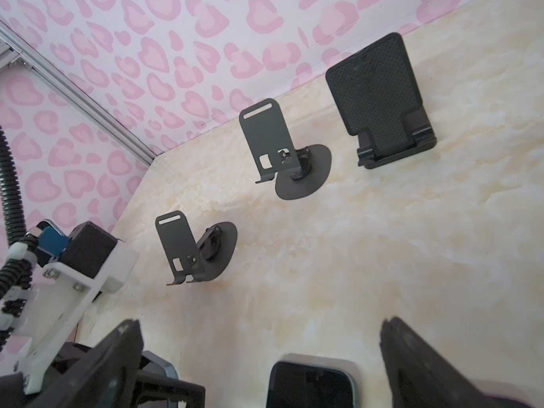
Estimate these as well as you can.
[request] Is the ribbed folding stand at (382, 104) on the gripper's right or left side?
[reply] Hmm, right.
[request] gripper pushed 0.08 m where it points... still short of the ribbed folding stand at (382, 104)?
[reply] yes
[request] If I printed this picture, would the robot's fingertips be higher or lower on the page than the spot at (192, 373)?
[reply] The robot's fingertips are higher in the picture.
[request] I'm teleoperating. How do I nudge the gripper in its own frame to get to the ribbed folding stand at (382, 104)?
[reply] The gripper should go 0.119 m right, 0.037 m up and 0.190 m forward.
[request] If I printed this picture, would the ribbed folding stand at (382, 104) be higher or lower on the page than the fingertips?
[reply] In the picture, the ribbed folding stand at (382, 104) appears higher than the fingertips.
